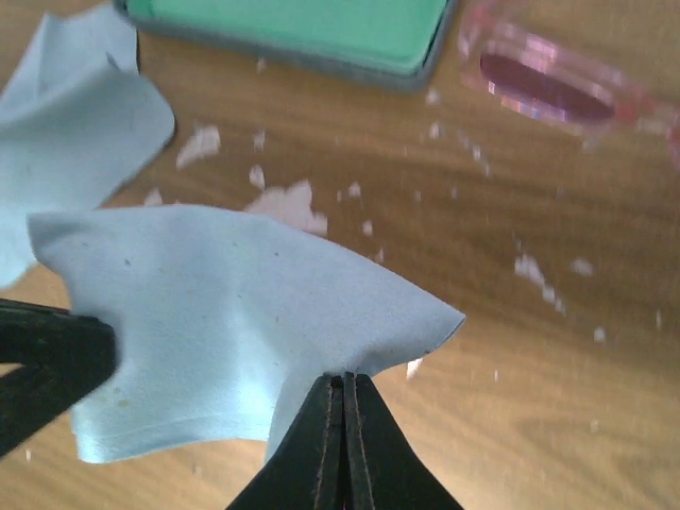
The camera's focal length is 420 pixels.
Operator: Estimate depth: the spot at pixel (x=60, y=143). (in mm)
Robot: 216 mm
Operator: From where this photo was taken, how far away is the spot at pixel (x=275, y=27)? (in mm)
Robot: 194 mm
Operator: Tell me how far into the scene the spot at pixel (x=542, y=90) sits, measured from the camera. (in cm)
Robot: 16.9 cm
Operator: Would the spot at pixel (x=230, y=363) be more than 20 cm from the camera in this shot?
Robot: no
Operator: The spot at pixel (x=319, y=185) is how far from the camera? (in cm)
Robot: 18.9 cm
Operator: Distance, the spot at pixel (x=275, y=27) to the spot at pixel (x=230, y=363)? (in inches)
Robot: 6.3 in
